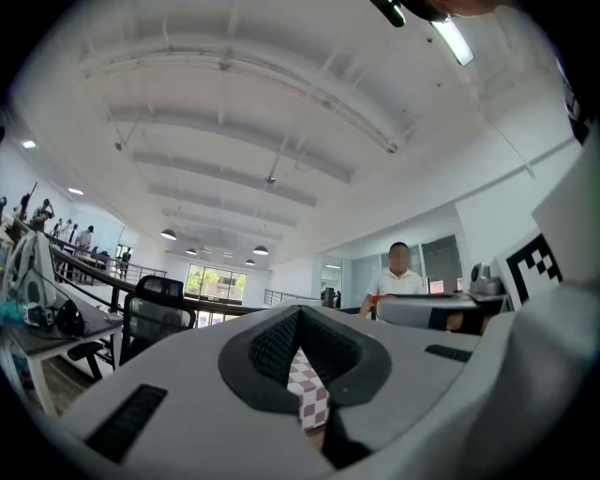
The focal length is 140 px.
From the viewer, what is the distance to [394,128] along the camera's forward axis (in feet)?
5.604

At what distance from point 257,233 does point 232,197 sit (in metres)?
2.337

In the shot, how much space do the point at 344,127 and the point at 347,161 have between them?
826mm

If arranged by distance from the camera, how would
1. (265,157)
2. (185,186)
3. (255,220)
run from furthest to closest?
(255,220) > (185,186) > (265,157)

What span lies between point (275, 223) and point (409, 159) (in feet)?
15.600

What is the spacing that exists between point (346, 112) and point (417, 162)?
56.64 inches

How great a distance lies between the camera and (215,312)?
996 millimetres

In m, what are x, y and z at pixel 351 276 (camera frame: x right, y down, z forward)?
(2.007, 1.463, 5.221)

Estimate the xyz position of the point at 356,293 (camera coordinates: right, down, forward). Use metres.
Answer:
(2.144, 2.079, 4.891)

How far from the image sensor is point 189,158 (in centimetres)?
291.3

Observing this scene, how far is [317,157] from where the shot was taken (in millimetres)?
2832

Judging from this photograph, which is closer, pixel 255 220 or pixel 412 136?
pixel 412 136

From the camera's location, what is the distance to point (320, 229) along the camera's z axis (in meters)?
4.278

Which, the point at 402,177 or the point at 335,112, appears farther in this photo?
the point at 402,177

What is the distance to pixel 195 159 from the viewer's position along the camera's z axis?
2974 mm

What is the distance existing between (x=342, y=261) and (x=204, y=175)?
17.567ft

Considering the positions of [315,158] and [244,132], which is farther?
[315,158]

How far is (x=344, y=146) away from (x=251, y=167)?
7.571 ft

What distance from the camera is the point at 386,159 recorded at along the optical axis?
95.63 inches

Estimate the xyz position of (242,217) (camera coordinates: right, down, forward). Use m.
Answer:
(-2.308, -0.873, 5.455)

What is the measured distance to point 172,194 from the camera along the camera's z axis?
13.129 ft

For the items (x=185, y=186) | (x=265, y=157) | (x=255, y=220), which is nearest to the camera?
(x=265, y=157)

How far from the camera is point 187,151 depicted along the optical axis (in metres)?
2.669
